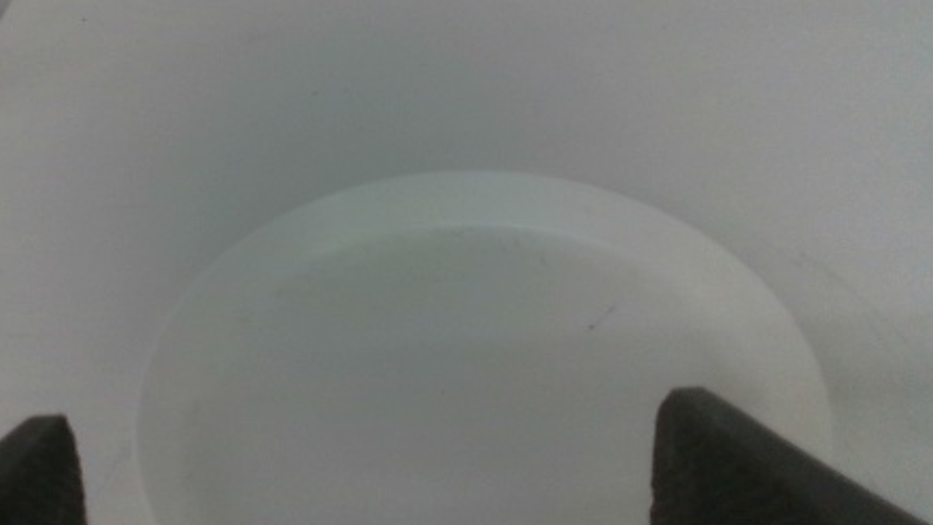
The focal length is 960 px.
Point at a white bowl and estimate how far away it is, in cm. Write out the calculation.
Position in the image: (481, 398)
Edges: (141, 390), (823, 390)
Span in pixels = 823 - 141 = 682 px
Actual span: about 18.6 cm
Depth = focal length * actual span / span in pixels = 960 * 18.6 / 682 = 26.2 cm
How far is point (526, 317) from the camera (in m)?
0.303
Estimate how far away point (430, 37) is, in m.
0.466
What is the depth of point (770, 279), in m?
0.310
